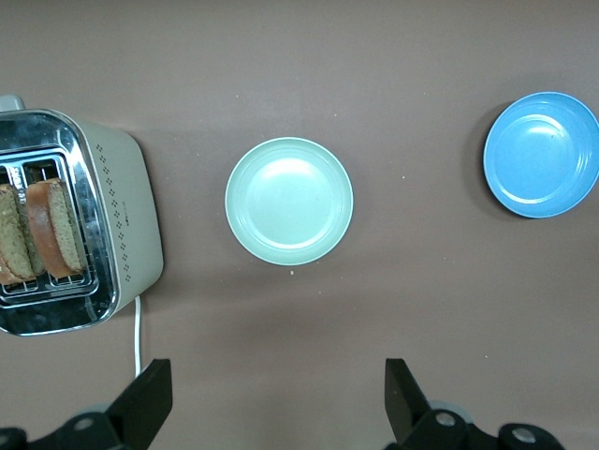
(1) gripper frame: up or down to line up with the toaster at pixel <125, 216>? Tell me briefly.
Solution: It's up.
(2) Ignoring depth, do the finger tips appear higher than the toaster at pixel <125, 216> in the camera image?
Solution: No.
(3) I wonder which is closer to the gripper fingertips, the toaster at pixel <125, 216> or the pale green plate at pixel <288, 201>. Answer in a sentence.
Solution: For the toaster at pixel <125, 216> versus the pale green plate at pixel <288, 201>, the item nearer the tool tip is the toaster.
